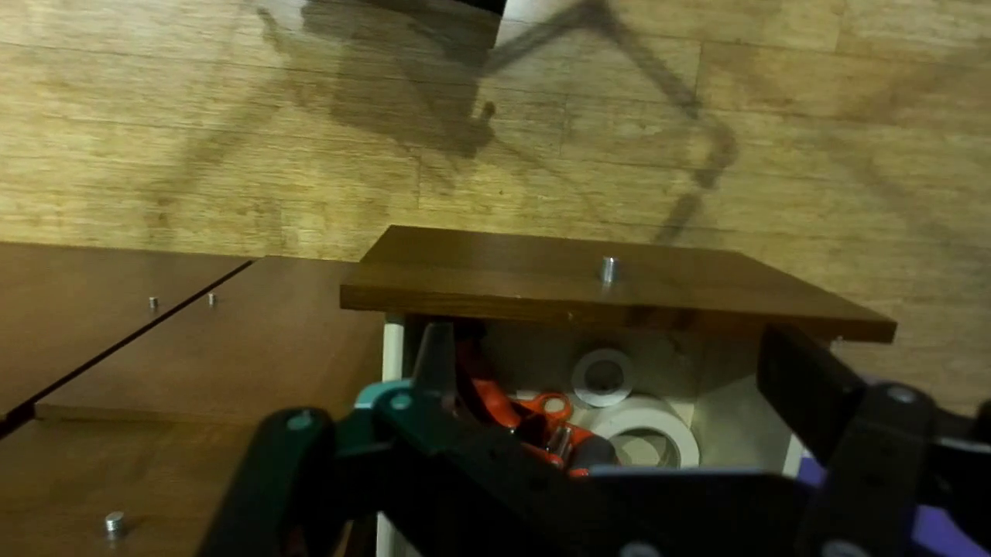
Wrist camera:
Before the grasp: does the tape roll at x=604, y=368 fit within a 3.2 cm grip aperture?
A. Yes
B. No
B
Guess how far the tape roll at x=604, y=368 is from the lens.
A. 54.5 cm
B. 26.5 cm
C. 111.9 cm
A
